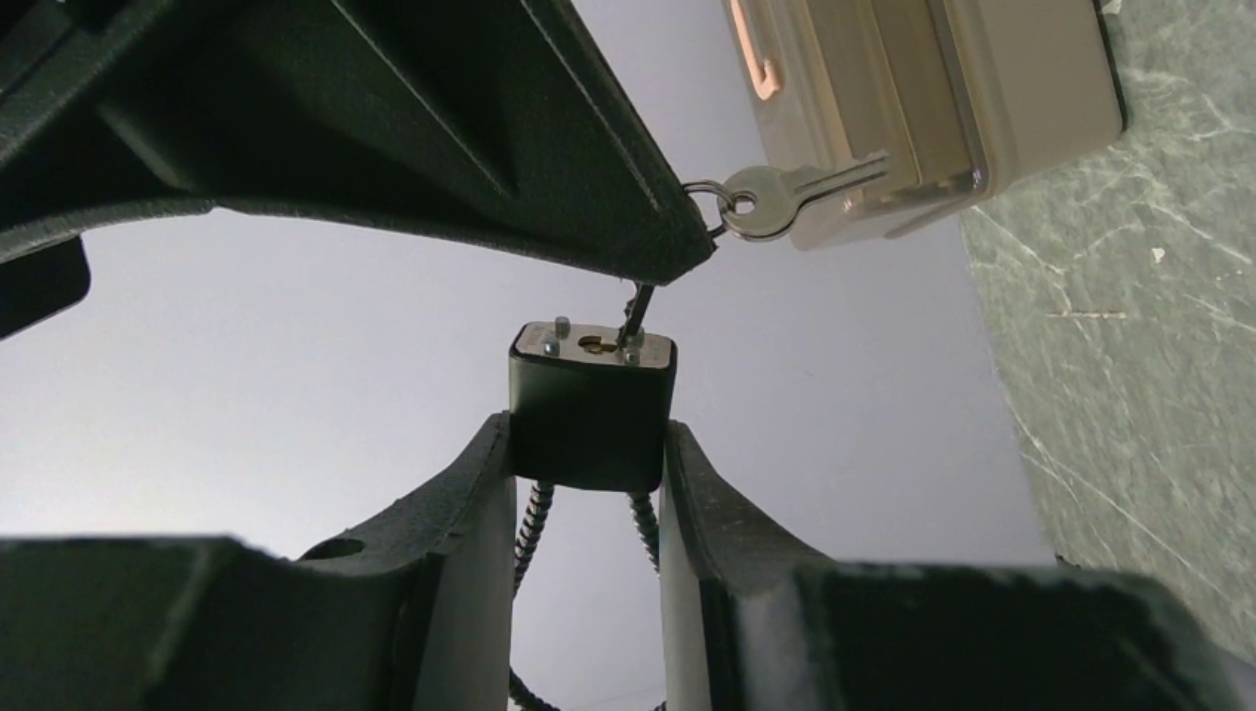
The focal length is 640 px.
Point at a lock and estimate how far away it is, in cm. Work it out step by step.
Pixel: (590, 384)
Endpoints: (575, 486), (598, 326)
Apparent span = sqrt((598 - 575)**2 + (486 - 326)**2) = 162 px
Physical span ~ 3.4 cm
Depth = focal length * physical span / apparent span = 640 * 3.4 / 162 = 13.4 cm
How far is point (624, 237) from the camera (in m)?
0.116
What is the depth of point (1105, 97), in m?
0.452
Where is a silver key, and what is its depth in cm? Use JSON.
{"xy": [778, 191], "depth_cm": 12.1}
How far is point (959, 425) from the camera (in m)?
0.754
